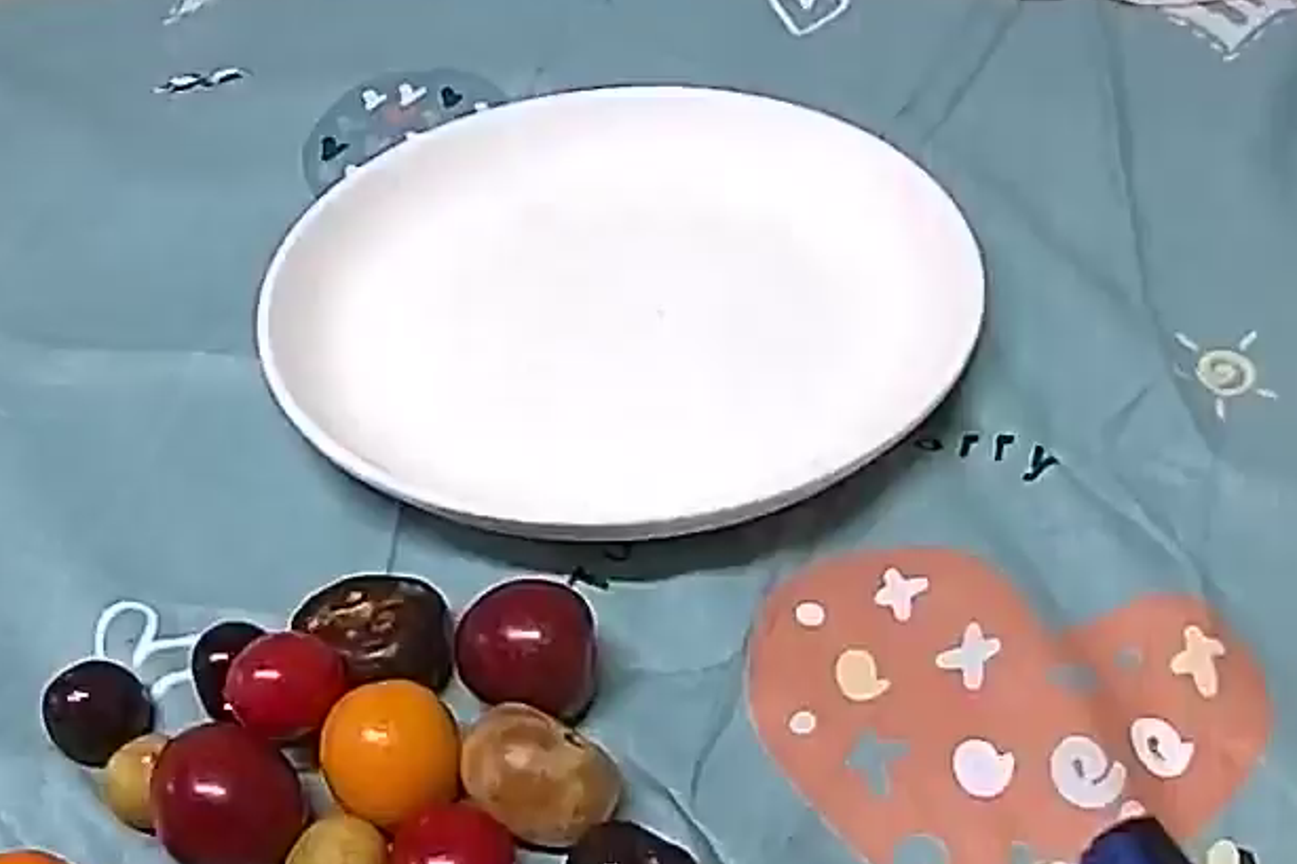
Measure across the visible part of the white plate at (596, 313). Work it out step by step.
True size ≈ 25.4 cm
Opposite edges: (258, 312), (981, 312)
Size in the image = 981 - 258 = 723 px
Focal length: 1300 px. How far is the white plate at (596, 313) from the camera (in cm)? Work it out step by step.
Distance from the camera = focal length · true size / size in the image = 1300 · 25.4 / 723 = 45.7 cm
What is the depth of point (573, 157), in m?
0.536
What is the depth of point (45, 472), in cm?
45.3
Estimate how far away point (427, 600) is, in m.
0.368
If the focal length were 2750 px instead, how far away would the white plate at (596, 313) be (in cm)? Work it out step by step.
Distance from the camera = focal length · true size / size in the image = 2750 · 25.4 / 723 = 96.6 cm
